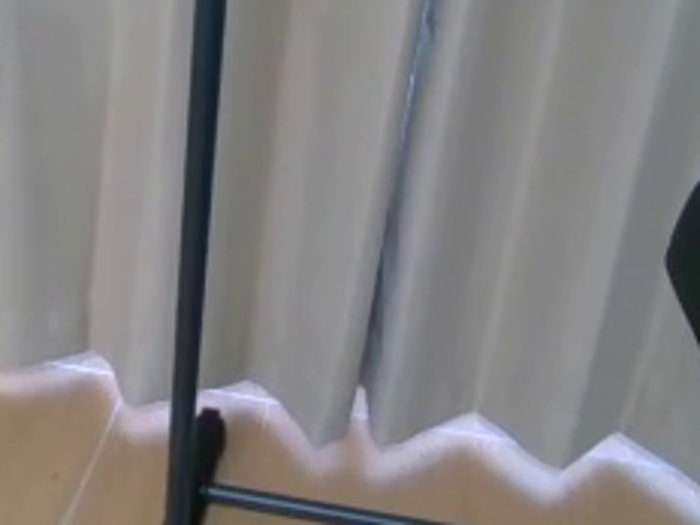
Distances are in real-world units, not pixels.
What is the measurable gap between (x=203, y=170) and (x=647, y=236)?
19.20 inches

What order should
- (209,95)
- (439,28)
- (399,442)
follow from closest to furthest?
(209,95)
(439,28)
(399,442)

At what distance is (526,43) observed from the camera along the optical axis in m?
0.934

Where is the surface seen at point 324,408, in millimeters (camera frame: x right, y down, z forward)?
(-32, 168, 1135)

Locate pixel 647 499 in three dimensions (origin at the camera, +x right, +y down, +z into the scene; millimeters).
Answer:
(335, 271, 1163)

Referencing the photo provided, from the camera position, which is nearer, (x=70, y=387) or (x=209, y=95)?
(x=209, y=95)

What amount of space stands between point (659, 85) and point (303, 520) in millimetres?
567

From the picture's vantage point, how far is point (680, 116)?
951mm

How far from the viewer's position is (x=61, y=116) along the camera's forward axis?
100.8cm

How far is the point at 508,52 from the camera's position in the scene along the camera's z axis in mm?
934

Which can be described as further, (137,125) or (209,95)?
(137,125)

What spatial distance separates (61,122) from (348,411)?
460mm

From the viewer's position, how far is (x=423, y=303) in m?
1.065

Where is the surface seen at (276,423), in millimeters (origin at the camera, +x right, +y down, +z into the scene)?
(-91, 194, 1180)

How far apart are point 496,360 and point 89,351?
1.605 ft

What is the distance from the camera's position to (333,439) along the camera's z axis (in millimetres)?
1158

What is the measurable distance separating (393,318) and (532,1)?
0.358m

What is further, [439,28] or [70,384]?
[70,384]

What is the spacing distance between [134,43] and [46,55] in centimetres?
9.4

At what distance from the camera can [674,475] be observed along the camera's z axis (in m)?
1.169

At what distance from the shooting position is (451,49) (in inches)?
35.88

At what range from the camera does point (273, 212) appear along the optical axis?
1.069 meters

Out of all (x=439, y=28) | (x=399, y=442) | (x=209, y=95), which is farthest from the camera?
(x=399, y=442)
